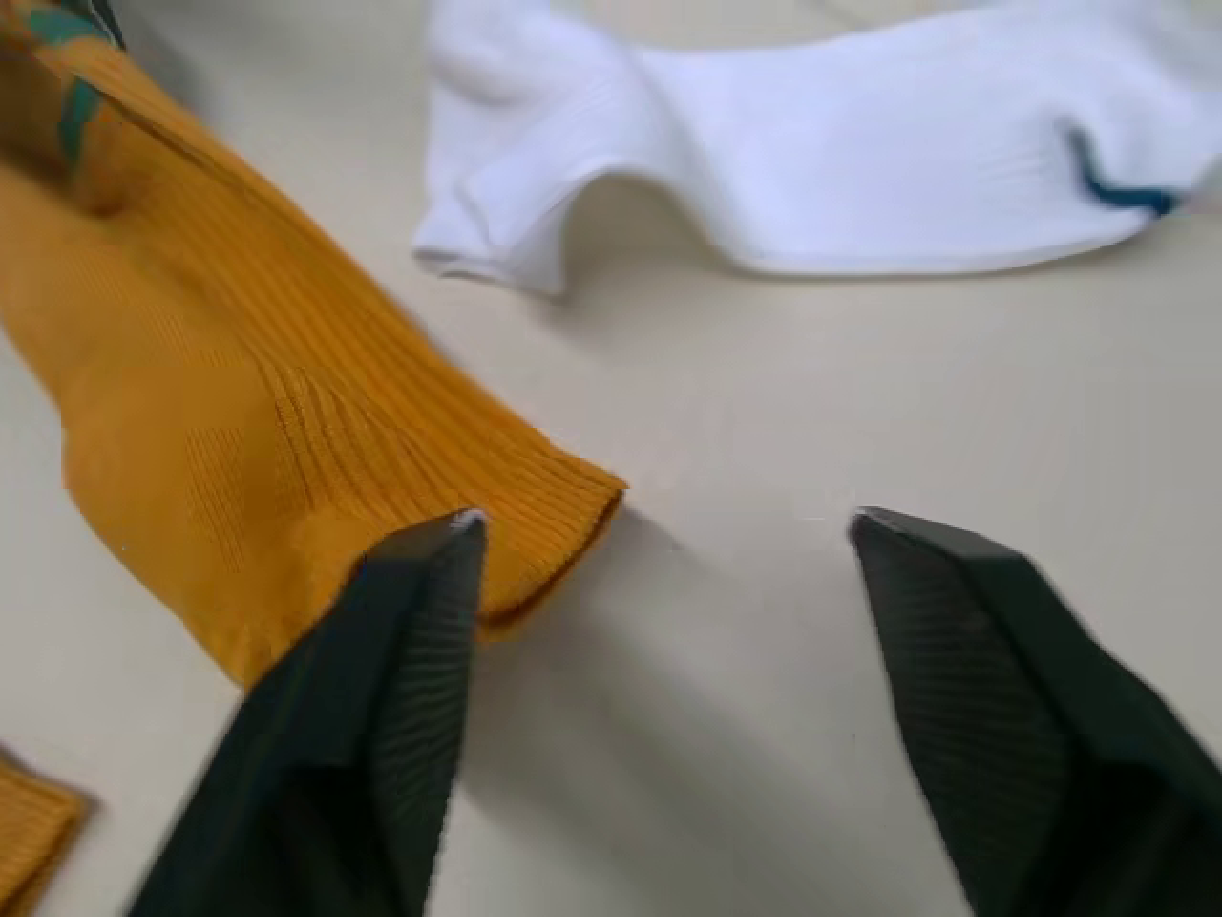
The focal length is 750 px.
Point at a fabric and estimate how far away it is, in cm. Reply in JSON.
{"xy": [260, 415], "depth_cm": 13.5}
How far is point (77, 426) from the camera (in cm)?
14.1
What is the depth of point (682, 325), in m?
0.17
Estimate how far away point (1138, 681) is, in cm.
6.4
